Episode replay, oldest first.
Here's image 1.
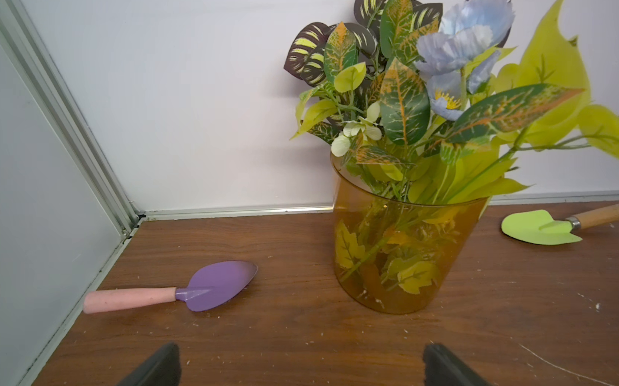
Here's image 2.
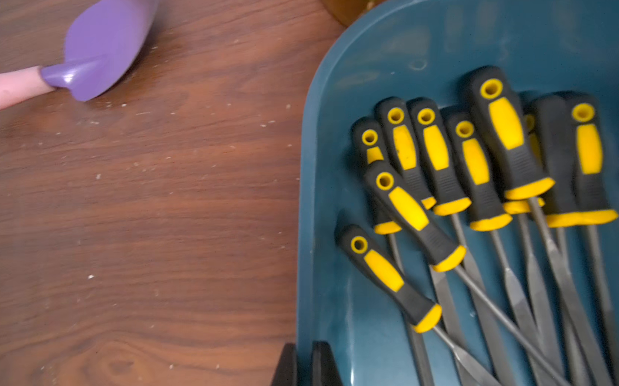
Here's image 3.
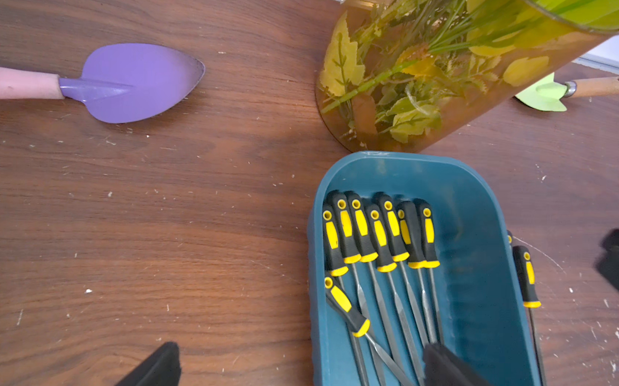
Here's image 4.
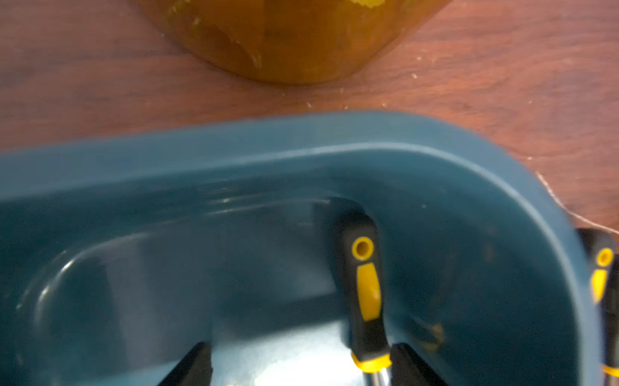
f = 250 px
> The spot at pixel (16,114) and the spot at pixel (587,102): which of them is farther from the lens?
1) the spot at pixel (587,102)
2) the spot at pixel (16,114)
1
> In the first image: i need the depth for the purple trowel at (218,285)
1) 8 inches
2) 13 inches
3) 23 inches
2
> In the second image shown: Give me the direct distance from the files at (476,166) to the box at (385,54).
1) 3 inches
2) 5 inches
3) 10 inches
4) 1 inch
1
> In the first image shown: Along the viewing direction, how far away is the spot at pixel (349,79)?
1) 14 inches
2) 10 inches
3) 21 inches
2
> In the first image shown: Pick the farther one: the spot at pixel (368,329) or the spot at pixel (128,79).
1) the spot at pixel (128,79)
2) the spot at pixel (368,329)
1
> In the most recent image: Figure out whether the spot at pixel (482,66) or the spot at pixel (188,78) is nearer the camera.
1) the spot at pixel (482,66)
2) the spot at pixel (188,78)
2
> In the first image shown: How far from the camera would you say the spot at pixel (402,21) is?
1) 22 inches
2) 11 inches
2
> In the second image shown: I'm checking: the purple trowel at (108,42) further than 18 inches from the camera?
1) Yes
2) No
2
